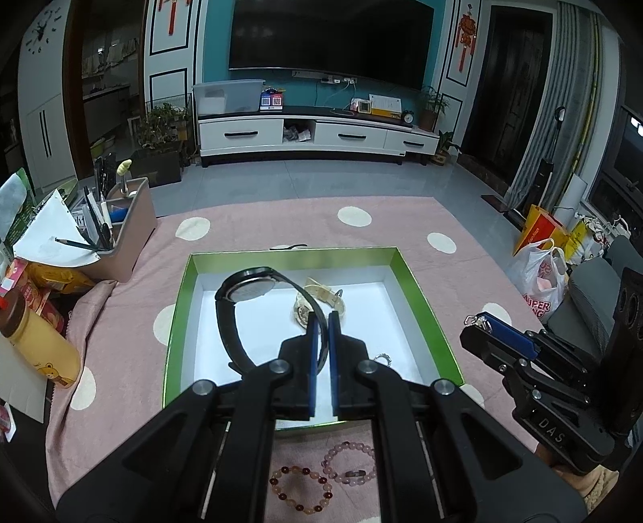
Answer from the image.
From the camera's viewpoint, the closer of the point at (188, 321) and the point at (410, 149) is the point at (188, 321).
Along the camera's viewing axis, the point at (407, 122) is 1.90 m out.
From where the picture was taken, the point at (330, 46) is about 1.41 m away.
